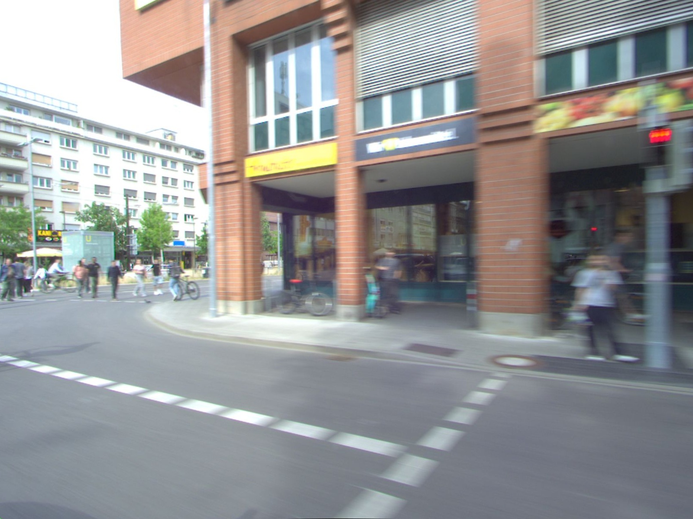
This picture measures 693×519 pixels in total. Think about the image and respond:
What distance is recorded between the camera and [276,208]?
548 inches

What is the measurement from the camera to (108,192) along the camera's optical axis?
60.6 meters

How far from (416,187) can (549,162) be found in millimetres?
4149

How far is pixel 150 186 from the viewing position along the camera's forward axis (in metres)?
66.4

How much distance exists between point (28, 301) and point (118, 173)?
51.0 m

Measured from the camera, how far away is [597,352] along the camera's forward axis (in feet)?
22.1

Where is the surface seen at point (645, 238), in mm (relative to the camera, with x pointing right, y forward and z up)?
(7419, 10726, 499)

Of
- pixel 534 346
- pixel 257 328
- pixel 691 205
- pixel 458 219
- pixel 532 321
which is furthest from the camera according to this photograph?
pixel 458 219

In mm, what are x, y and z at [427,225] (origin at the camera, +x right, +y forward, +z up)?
(2545, 13521, 1016)

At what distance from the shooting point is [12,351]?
7594 mm

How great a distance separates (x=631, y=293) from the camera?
9024 mm

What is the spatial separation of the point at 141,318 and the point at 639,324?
1251cm

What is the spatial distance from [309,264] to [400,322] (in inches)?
252

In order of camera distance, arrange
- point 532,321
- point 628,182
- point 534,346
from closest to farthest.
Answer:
point 534,346 → point 532,321 → point 628,182

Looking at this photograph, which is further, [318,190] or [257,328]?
[318,190]

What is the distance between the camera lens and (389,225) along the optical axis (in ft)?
46.6

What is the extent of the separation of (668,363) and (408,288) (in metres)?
8.07

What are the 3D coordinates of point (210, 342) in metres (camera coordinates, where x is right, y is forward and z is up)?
(-2.88, 8.88, -1.69)

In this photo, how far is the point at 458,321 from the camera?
33.0ft

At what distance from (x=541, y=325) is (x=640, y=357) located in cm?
174

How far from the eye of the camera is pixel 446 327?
942 centimetres

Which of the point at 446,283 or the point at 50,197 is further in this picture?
the point at 50,197
